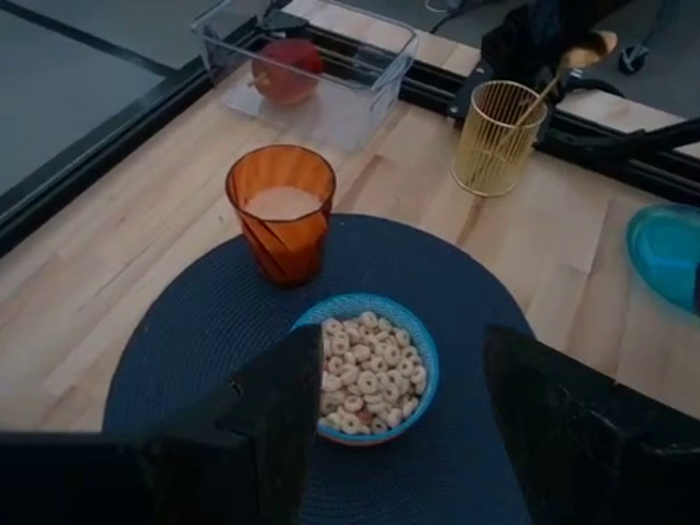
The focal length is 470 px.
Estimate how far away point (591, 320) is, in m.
0.473
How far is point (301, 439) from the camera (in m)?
0.084
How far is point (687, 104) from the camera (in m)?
2.173
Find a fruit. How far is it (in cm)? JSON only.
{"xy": [285, 86], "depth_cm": 54.0}
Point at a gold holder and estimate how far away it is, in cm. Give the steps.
Location: (496, 143)
Edge pixels: (478, 195), (515, 84)
Size in pixels = sqrt((515 - 478)**2 + (195 - 84)**2) = 117 px
Physical size ~ 12.8 cm
Distance from the camera = focal length * physical size / size in pixels = 470 * 12.8 / 117 = 51.4 cm
